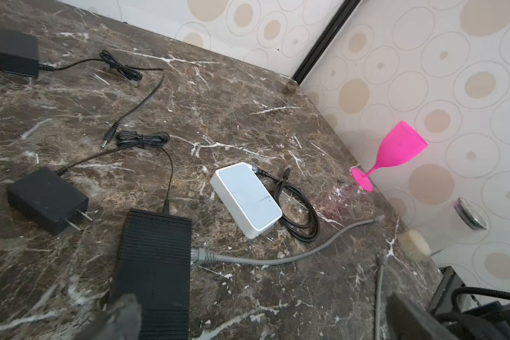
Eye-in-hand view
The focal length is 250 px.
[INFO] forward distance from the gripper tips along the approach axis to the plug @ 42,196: 0.128 m
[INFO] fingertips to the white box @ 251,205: 0.264 m
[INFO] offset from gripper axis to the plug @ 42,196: 0.191 m to the left, 0.033 m down
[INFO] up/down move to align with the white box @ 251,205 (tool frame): 0.119 m down
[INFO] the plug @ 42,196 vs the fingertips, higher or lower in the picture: higher
